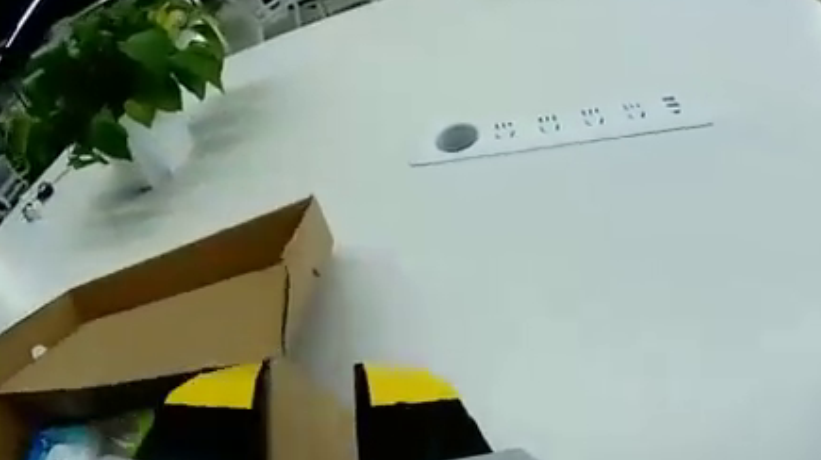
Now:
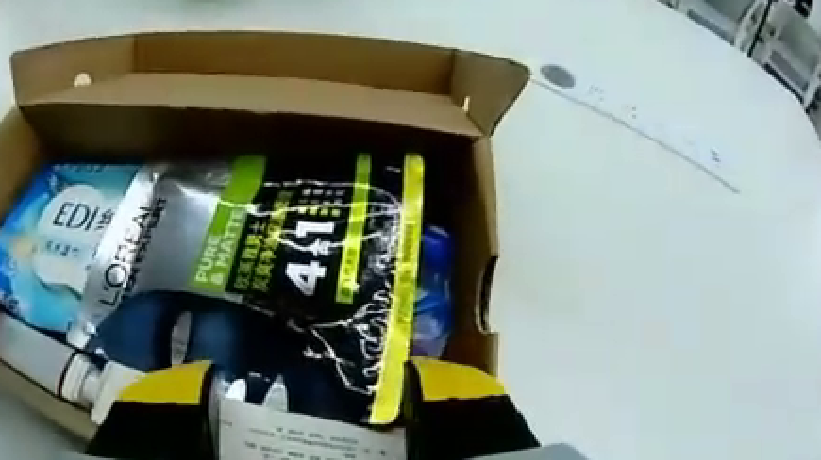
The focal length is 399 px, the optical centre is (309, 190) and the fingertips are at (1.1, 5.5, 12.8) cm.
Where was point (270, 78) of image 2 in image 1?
[163, 300]
